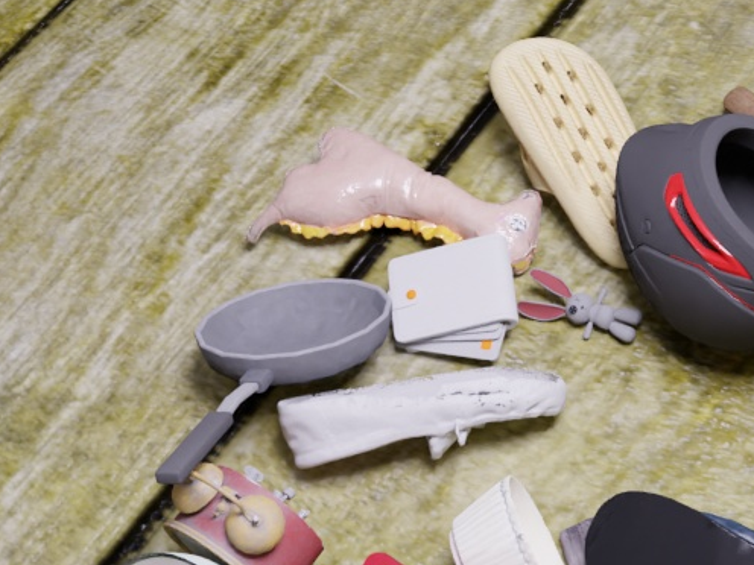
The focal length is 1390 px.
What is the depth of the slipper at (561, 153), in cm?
134.1
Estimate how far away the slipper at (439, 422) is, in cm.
119.6
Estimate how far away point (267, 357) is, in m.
1.159
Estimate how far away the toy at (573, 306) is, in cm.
126.2
